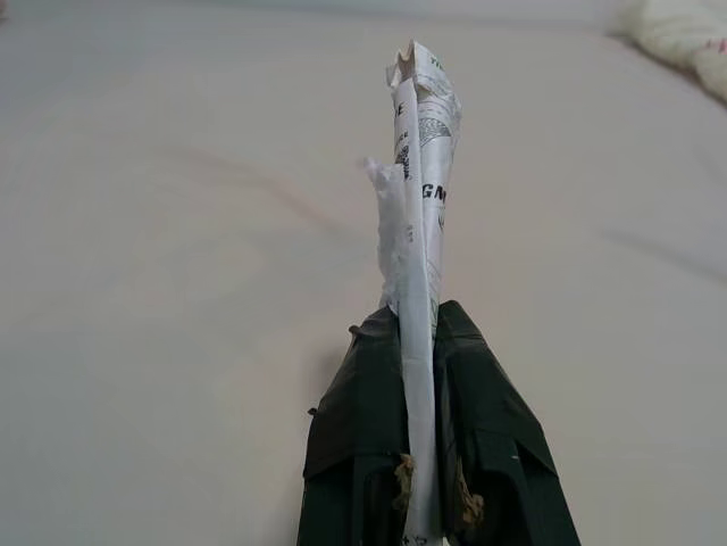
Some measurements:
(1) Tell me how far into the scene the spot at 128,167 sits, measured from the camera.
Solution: approximately 386 millimetres
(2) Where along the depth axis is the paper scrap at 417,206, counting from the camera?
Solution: approximately 97 millimetres
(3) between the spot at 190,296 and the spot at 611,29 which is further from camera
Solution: the spot at 611,29
